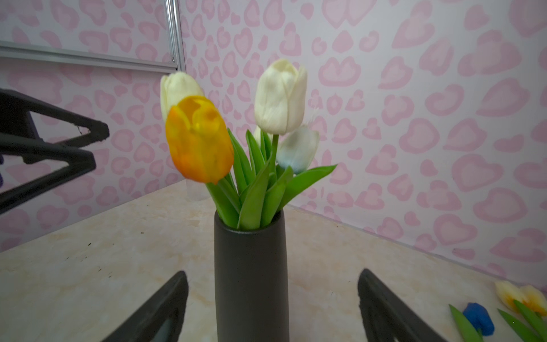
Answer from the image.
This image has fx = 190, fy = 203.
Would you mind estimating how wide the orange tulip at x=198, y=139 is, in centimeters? 3.0 centimeters
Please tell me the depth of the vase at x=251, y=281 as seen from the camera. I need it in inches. 7.0 inches
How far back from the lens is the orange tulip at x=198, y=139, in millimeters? 91 millimeters
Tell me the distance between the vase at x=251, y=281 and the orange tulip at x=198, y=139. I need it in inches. 5.5 inches
